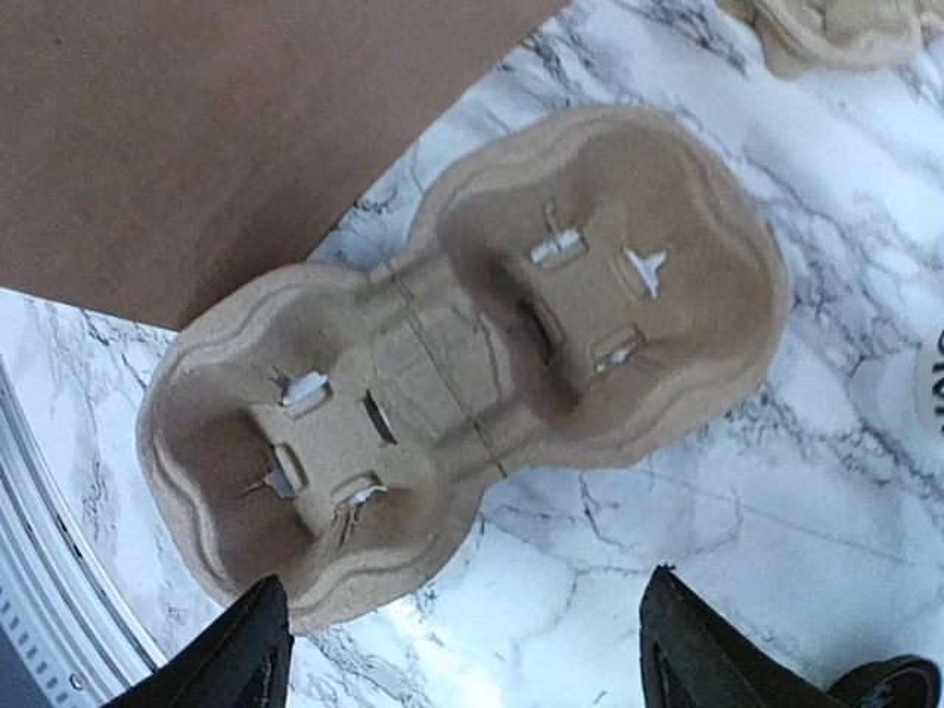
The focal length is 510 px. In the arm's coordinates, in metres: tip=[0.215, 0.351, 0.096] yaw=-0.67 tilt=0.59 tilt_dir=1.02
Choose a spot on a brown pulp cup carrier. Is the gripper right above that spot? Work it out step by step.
Brown pulp cup carrier: pixel (581, 303)
Spot straight below the gripper: (482, 523)
Gap right in the picture ≈ 0.037 m
Gap up in the picture ≈ 0.079 m
Picture right, in the arm's axes = (cos(yaw), sin(yaw)) = (cos(-0.67), sin(-0.67)) = (0.784, -0.621)
Picture up, in the arm's axes = (-sin(yaw), cos(yaw)) = (0.621, 0.784)
Move = gap right * picture right + gap up * picture up = 0.037 * (0.784, -0.621) + 0.079 * (0.621, 0.784) = (0.078, 0.039) m
Target = tip + move = (0.215, 0.351) + (0.078, 0.039) = (0.293, 0.390) m
Length of the move = sqrt(0.078^2 + 0.039^2) = 0.087 m
Lined up (within 0.02 m)? 0.087 >= 0.02, so no
